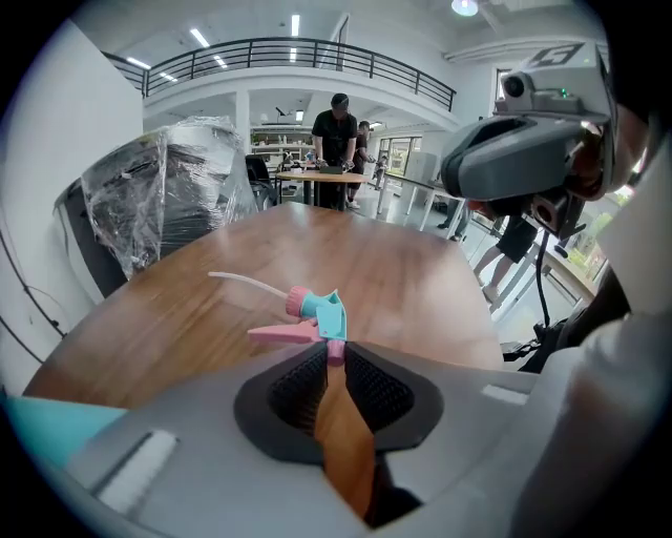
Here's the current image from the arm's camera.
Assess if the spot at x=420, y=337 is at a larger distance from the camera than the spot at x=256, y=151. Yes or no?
no
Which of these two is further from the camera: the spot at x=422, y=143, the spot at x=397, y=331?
the spot at x=422, y=143
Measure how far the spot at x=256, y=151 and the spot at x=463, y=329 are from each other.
398.9 cm
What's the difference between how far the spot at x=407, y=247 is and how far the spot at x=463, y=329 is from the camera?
16.8 cm
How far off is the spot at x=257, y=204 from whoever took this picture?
112.3 cm
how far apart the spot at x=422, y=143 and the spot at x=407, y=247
529.1 cm
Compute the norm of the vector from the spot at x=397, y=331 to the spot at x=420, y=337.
2.9 cm
